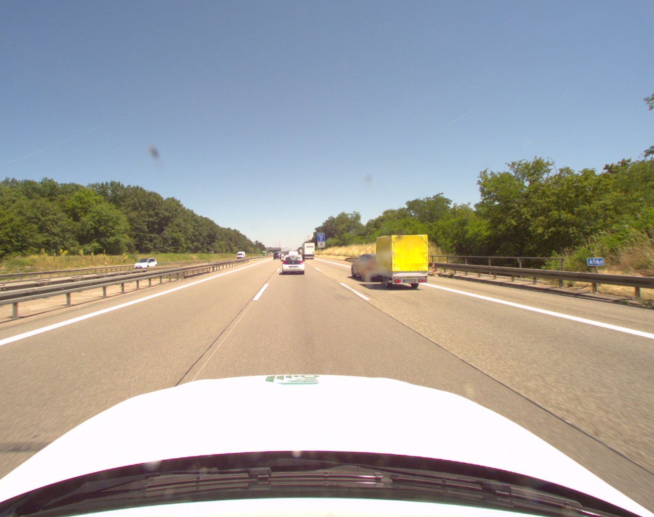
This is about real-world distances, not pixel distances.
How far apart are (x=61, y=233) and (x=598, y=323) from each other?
253 feet

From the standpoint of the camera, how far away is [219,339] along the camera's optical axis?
5.82m

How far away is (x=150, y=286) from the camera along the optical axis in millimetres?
15275

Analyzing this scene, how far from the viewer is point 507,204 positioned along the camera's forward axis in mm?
35383

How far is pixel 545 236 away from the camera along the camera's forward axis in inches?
1256

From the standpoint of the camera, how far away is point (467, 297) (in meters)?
11.8

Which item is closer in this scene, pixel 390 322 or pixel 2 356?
pixel 2 356

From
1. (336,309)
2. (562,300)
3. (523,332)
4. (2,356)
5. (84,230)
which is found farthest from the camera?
(84,230)

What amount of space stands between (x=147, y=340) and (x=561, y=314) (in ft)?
30.5

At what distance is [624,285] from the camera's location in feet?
35.4

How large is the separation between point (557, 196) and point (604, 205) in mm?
3358

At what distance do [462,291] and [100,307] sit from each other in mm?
12757

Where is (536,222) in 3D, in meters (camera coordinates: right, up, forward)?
(19.94, 3.47, 34.79)

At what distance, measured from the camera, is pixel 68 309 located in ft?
28.9

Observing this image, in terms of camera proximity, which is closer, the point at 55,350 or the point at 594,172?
the point at 55,350

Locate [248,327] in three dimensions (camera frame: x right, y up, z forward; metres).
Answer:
(-1.64, -1.40, 6.66)

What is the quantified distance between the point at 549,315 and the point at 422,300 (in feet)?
11.2

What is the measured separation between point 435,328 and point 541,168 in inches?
1372

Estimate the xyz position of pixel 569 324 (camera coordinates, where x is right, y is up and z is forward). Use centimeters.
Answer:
(492, -134, 757)

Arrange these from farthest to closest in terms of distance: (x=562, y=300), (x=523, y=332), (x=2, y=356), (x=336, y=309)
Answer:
(x=562, y=300)
(x=336, y=309)
(x=523, y=332)
(x=2, y=356)

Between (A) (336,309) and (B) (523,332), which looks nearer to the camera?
(B) (523,332)

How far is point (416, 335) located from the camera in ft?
20.9

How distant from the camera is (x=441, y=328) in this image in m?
6.93
